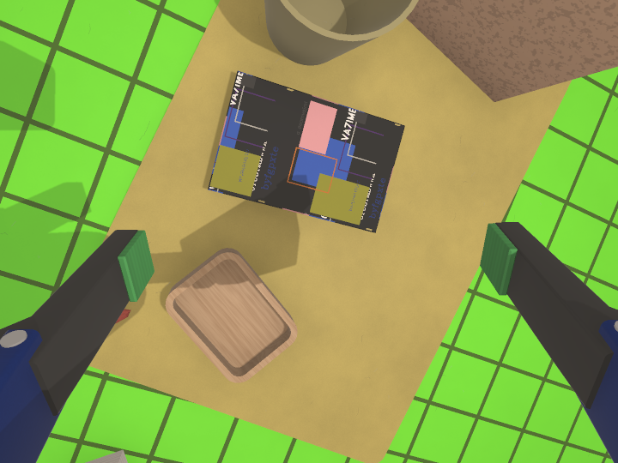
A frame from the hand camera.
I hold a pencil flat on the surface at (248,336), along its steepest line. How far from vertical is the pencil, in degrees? 90 degrees
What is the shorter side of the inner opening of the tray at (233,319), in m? 0.051 metres
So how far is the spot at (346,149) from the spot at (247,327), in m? 0.147 metres
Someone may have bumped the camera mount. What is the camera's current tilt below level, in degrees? 76 degrees
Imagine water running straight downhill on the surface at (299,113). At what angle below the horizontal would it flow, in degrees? 0 degrees
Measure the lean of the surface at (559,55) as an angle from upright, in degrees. 0 degrees
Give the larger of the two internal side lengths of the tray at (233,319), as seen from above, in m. 0.073 metres
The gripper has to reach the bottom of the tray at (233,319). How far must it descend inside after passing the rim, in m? 0.015 metres
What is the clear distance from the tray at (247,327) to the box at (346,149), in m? 0.037 metres
